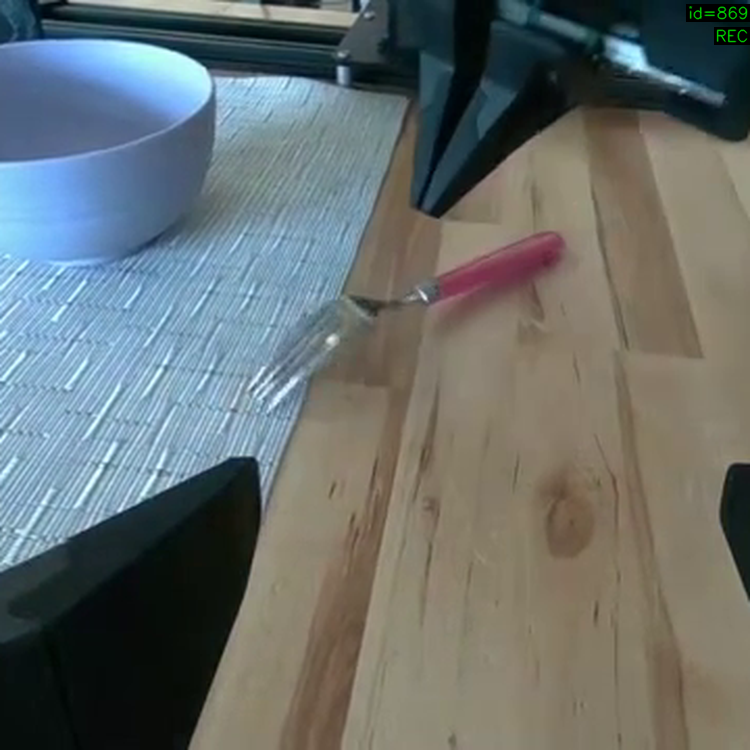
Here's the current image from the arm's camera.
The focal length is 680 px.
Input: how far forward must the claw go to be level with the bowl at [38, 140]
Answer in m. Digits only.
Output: 0.299
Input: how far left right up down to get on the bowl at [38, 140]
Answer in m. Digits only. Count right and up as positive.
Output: -0.238, +0.054
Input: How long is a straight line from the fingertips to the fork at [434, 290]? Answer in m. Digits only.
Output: 0.235
